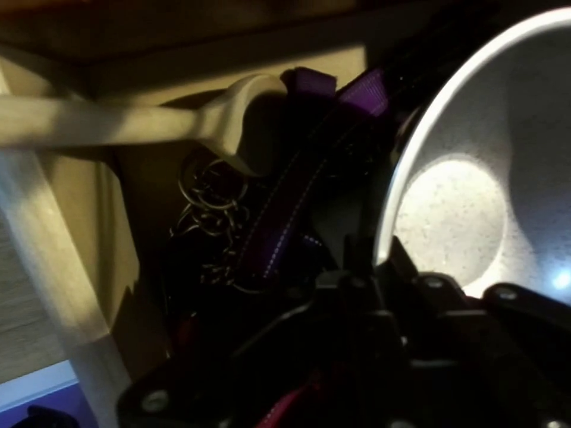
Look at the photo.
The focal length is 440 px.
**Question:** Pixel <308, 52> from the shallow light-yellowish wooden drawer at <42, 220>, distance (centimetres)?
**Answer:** 20.6

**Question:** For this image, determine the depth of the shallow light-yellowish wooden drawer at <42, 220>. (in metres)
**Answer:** 0.108

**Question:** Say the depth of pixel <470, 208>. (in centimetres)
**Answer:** 25.1

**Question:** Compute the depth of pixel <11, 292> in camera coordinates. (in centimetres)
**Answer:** 102.1

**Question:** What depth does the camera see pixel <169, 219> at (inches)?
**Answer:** 9.9

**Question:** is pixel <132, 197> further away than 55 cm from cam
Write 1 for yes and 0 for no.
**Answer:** 0

